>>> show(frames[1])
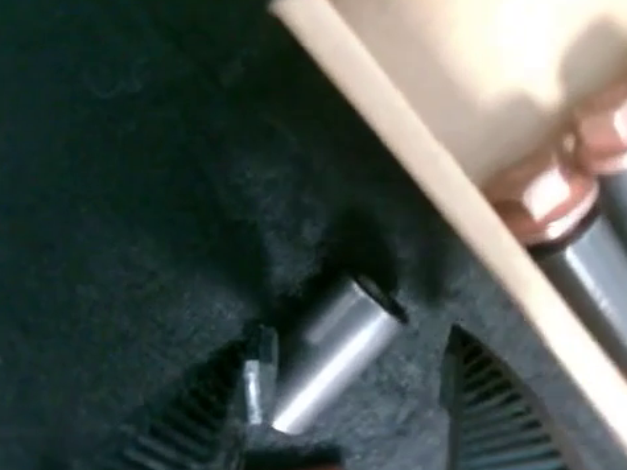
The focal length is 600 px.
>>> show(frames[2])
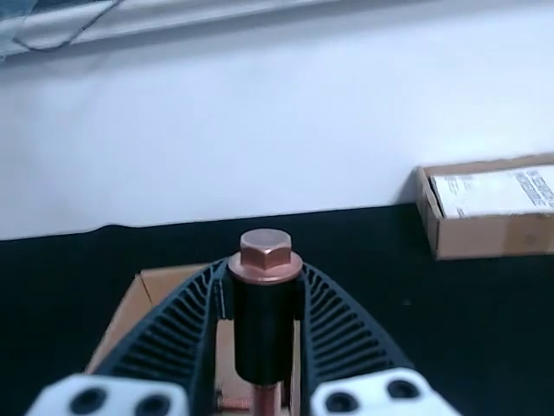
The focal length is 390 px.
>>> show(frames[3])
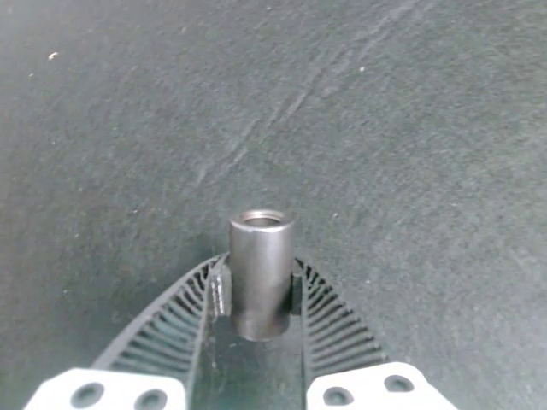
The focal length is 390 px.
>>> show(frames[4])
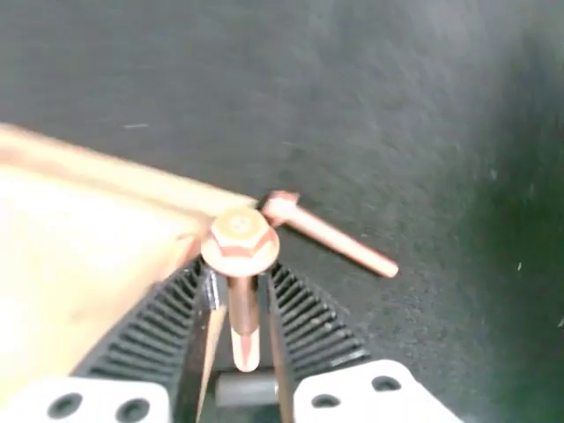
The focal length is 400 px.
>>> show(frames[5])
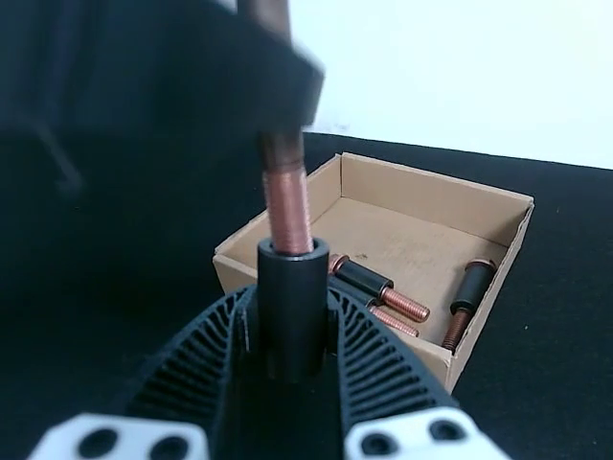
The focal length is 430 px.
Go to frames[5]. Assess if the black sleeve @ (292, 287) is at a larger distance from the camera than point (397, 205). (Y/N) N
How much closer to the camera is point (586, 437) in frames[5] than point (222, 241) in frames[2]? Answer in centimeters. 26.4 centimeters
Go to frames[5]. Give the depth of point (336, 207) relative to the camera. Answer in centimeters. 35.3 centimeters
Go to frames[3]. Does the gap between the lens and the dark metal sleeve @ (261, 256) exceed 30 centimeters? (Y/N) N
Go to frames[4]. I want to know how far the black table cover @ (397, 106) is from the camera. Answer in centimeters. 18.6 centimeters
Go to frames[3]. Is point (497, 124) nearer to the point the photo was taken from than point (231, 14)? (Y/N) Y
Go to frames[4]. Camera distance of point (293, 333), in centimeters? 9.3 centimeters
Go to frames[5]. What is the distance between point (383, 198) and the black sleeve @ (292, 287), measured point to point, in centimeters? 23.6 centimeters
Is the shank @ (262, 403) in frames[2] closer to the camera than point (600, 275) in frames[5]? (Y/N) Y
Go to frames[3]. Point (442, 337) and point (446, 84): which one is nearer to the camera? Point (442, 337)
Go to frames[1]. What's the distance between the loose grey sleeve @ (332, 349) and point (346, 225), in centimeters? 3.0 centimeters
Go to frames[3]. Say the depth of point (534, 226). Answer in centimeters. 14.4 centimeters
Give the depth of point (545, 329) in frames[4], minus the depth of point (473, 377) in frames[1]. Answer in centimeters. 8.6 centimeters
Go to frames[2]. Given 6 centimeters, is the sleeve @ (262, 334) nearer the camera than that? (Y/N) N
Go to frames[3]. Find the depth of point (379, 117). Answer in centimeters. 17.1 centimeters
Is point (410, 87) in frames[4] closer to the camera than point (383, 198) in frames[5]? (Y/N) Y
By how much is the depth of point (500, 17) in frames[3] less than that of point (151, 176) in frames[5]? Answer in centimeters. 27.1 centimeters
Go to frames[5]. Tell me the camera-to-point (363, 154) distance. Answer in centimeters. 42.4 centimeters
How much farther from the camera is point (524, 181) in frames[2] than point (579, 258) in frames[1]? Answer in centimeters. 26.4 centimeters
